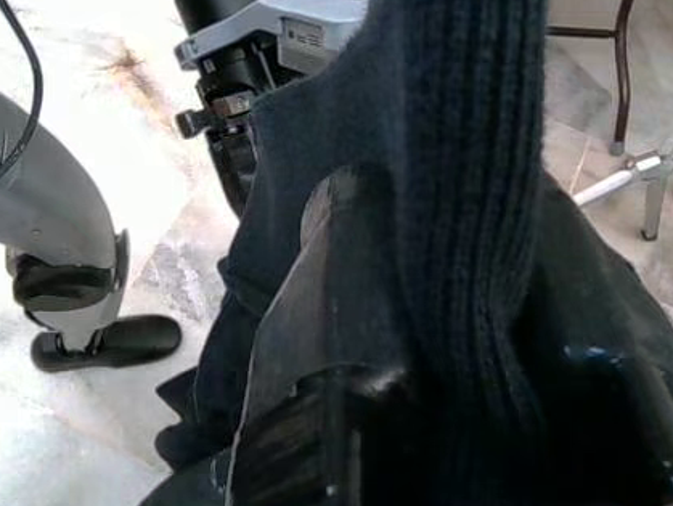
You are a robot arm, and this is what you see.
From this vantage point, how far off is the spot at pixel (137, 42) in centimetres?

Somewhere near 109 cm.

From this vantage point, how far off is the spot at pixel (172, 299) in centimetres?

Somewhere near 95 cm.

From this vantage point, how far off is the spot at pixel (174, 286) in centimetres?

Somewhere near 95 cm.

